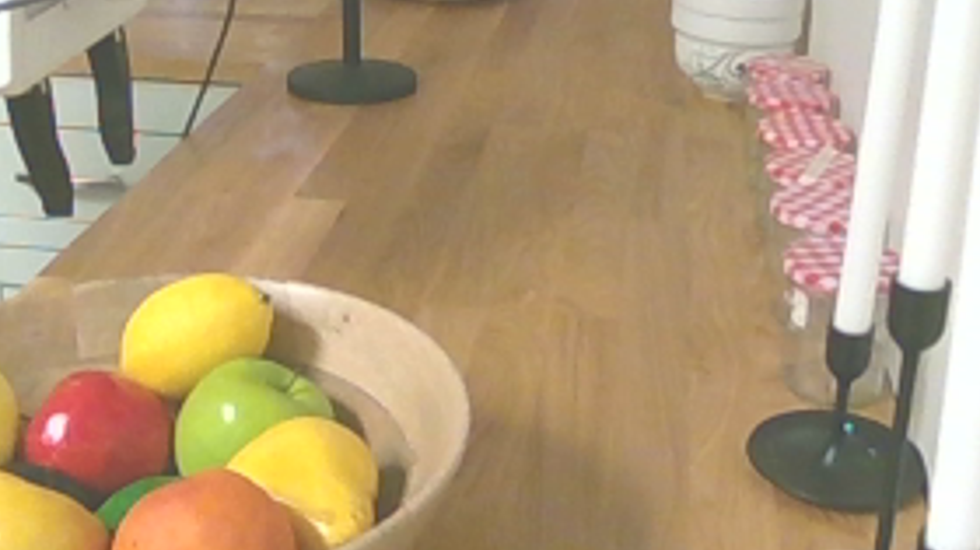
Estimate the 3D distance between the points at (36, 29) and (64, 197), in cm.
11.5
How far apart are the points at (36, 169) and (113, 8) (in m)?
0.122
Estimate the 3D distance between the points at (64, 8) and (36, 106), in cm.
6.4
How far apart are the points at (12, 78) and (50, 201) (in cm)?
11.0
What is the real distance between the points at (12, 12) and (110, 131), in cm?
18.0
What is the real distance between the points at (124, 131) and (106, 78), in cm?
3.9
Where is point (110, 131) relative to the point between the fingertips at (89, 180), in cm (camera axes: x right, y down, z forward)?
0.4, -3.3, 3.0
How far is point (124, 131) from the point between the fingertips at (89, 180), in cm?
4.6
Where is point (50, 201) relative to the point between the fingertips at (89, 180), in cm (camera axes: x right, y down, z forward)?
-0.9, 1.2, -4.6
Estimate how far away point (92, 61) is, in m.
0.933
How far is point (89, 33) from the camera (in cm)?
88.1
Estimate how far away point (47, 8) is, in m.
0.830
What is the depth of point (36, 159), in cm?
85.8
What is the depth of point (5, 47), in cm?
78.3
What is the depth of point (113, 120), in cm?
94.7
